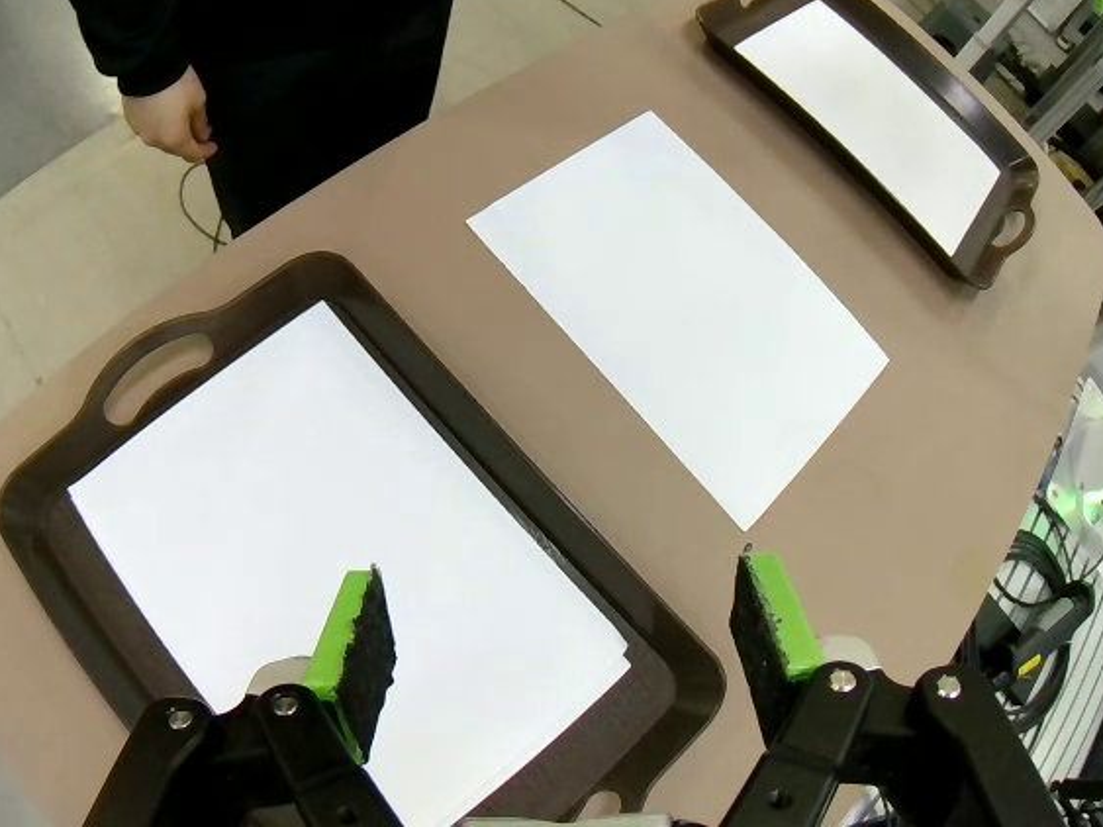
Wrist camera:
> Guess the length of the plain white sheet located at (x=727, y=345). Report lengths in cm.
29.6 cm
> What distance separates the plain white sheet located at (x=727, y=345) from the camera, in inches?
20.2 in
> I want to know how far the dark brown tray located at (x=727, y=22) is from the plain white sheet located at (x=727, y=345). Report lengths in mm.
369 mm
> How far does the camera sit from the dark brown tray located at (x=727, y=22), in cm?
63.9 cm
